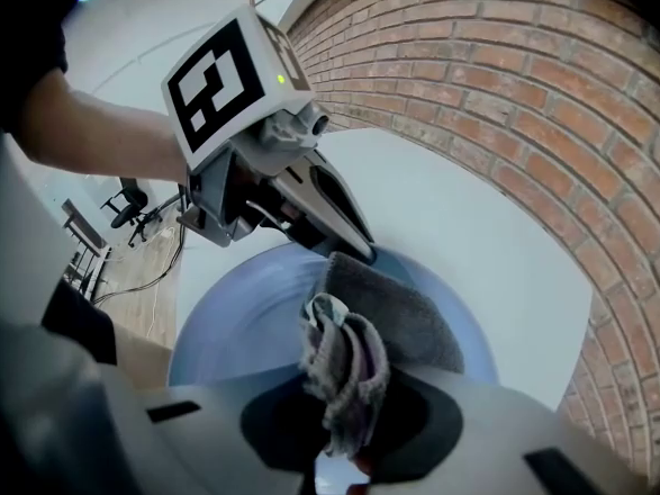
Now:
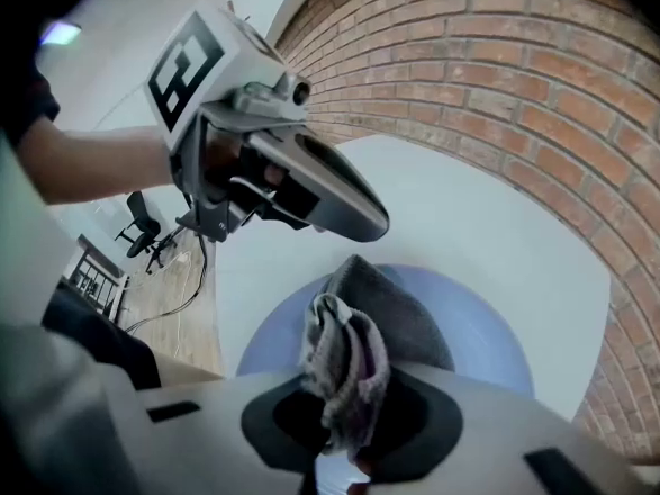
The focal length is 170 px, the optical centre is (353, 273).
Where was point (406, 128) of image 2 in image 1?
[402, 124]
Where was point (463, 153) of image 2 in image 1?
[454, 154]
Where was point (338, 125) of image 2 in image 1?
[337, 115]
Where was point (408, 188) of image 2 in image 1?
[391, 179]
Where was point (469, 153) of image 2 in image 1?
[460, 154]
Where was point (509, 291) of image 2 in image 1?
[481, 289]
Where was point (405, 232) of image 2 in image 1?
[378, 218]
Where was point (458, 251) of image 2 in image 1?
[430, 242]
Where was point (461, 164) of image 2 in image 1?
[450, 165]
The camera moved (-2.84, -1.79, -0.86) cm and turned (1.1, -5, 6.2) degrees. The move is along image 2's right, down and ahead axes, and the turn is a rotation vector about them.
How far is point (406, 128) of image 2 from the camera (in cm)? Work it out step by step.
Match in image 1: (402, 124)
Lens distortion: too large to triangulate
Estimated depth: about 43.7 cm
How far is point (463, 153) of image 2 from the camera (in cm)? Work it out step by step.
Match in image 1: (454, 154)
Lens distortion: too large to triangulate
Estimated depth: about 33.7 cm
